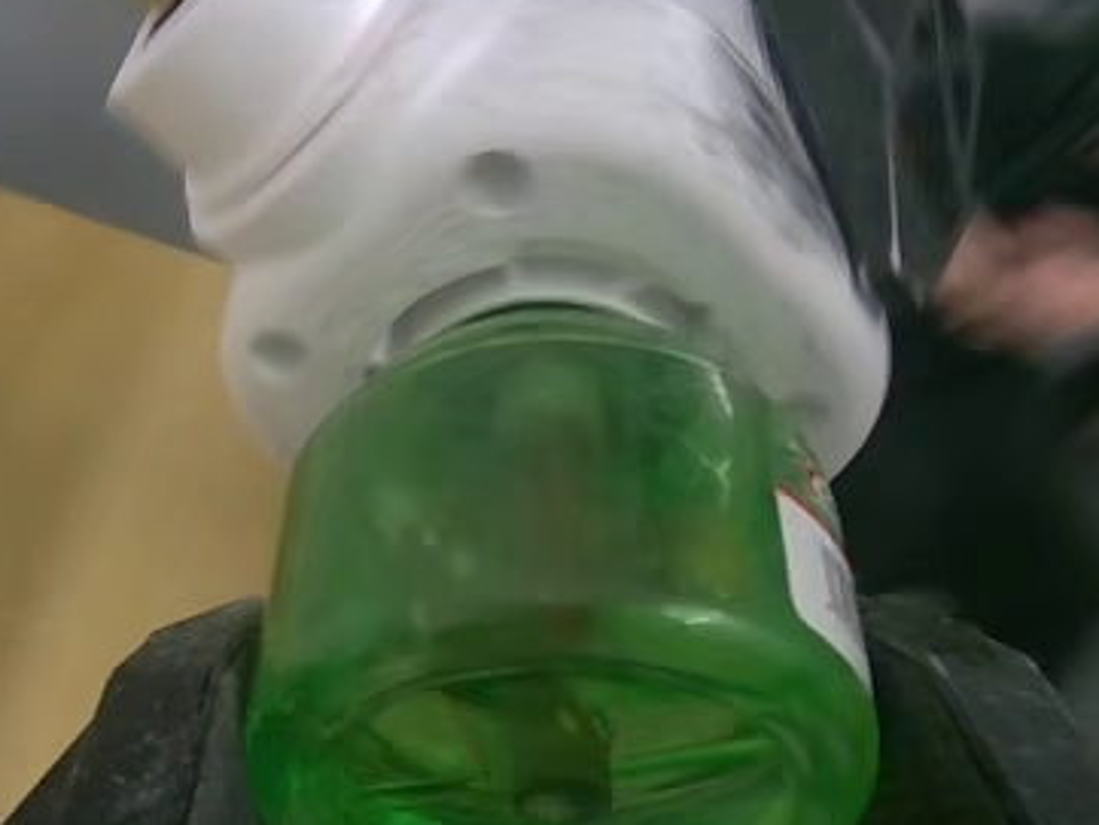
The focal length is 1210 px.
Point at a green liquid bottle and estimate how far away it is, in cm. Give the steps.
Position in the image: (558, 695)
Endpoints: (269, 617), (853, 617)
Span in the image = 853 − 269 = 584 px
Physical span ≈ 3.8 cm
Depth = focal length × physical span ÷ span in the image = 1210 × 3.8 ÷ 584 = 7.9 cm
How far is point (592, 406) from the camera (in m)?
0.08
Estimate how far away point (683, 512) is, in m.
0.07
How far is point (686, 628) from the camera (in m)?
0.07
